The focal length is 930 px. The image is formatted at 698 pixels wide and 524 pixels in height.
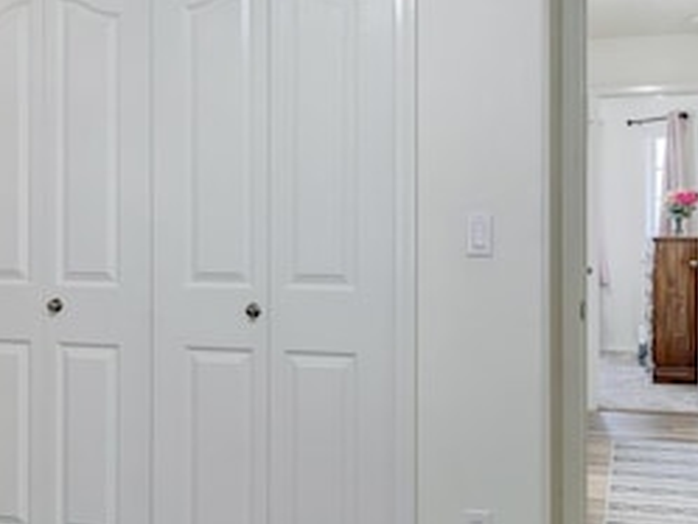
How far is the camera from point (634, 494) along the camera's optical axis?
4337 millimetres

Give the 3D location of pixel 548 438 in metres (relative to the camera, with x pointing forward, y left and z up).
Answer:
(2.54, -0.53, -0.47)

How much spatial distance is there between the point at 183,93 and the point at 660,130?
22.7 feet

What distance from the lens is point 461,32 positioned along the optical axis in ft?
8.21

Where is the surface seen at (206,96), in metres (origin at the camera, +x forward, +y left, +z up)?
(2.76, 0.43, 0.50)

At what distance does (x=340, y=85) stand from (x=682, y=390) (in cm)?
531

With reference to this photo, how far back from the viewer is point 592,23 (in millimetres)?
5882

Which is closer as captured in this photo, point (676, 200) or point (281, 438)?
point (281, 438)

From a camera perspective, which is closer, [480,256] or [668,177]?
[480,256]

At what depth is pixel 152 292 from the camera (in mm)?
2814

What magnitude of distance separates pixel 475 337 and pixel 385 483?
49cm

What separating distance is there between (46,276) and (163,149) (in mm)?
568

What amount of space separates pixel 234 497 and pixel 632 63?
457 centimetres

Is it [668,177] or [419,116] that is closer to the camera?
[419,116]

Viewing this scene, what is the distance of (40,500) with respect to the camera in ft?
9.65

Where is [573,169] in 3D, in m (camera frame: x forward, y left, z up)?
(2.79, -0.66, 0.28)

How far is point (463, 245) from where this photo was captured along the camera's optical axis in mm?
2529

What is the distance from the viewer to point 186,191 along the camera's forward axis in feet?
9.11

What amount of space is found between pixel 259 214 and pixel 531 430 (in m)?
0.97

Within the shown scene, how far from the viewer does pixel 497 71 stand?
8.12ft

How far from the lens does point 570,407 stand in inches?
111
